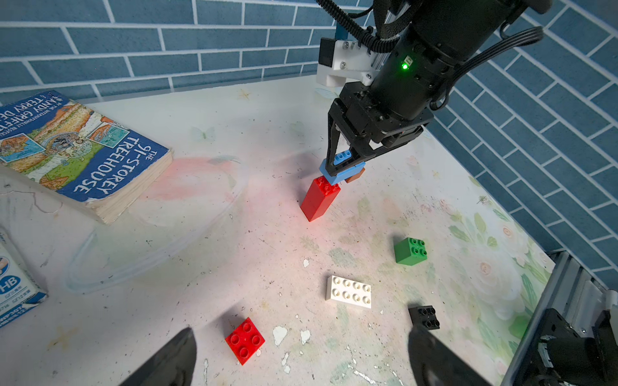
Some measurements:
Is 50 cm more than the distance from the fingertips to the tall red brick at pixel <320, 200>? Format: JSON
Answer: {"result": true}
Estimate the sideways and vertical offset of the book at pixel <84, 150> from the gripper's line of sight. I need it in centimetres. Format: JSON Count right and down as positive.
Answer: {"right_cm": -29.5, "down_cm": -2.0}
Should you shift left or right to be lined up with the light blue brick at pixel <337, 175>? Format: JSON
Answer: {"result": "right"}
